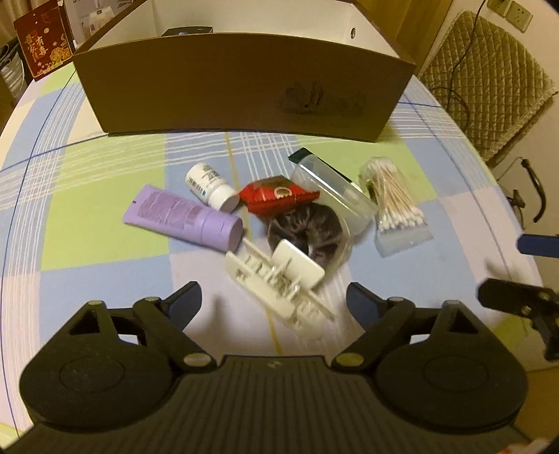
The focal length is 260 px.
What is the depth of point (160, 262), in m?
0.20
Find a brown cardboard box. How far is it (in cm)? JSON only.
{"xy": [305, 66], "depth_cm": 20.4}
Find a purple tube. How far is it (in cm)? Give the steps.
Pixel: (158, 210)
Edges: (179, 238), (190, 200)
Size in the image = √((190 - 179)² + (238 - 200)²) = 40 px
Physical size ≈ 3.2 cm
Depth = focal length · physical size / size in the image = 260 · 3.2 / 40 = 20.8 cm
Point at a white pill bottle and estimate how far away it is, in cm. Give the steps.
Pixel: (204, 182)
Edges: (200, 200), (223, 178)
Size in the image = √((223 - 200)² + (200 - 178)²) = 32 px
Physical size ≈ 2.7 cm
Depth = focal length · physical size / size in the image = 260 · 2.7 / 32 = 21.9 cm
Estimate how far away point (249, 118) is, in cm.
26.3
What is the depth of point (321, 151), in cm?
27.8
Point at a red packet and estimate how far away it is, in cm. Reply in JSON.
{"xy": [268, 197], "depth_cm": 18.4}
